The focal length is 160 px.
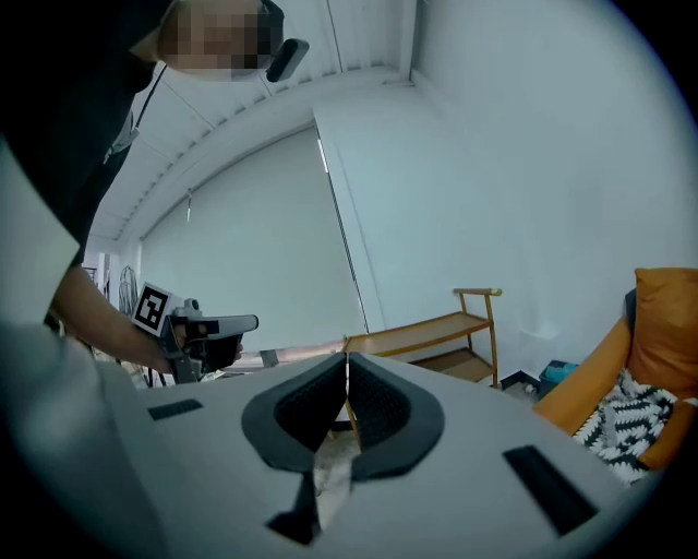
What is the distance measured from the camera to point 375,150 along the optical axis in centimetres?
97.8

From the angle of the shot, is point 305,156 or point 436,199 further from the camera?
point 305,156

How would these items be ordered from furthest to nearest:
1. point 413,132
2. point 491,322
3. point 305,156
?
point 305,156 → point 413,132 → point 491,322

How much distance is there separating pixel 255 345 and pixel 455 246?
1.660 metres

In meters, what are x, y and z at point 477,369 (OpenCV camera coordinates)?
(0.514, 0.382, 0.517)

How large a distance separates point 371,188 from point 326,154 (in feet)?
1.461

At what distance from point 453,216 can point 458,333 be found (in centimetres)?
71.6

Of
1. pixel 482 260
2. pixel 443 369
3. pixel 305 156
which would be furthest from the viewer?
pixel 305 156

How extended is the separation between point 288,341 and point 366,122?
1.812 meters

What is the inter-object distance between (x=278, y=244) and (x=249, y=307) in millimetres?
593

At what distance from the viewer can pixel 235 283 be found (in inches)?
50.66

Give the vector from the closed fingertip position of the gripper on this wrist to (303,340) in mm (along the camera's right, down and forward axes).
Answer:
(-345, 436, 1066)

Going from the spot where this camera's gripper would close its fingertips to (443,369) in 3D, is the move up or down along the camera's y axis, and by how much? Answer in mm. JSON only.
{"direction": "down", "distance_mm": 366}

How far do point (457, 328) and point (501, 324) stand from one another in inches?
22.60

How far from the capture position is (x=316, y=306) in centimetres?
117.4

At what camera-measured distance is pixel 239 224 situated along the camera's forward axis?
1.313m

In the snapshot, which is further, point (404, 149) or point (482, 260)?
point (404, 149)

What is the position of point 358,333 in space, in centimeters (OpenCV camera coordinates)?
(5.6, 40.8, 111.7)

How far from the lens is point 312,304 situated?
3.872ft

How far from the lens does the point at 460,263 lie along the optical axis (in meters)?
0.862

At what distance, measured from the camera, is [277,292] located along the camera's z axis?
1.225 meters

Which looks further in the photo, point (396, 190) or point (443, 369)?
point (396, 190)

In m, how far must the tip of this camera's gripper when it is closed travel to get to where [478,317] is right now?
0.757

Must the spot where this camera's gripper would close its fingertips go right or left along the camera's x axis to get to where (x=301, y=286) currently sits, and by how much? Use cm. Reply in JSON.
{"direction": "left", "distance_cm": 35.7}

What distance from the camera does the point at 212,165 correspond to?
4.336ft

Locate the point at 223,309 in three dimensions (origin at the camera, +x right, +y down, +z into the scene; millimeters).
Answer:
(-1182, 317, 1293)

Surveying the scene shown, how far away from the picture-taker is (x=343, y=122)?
1031 millimetres
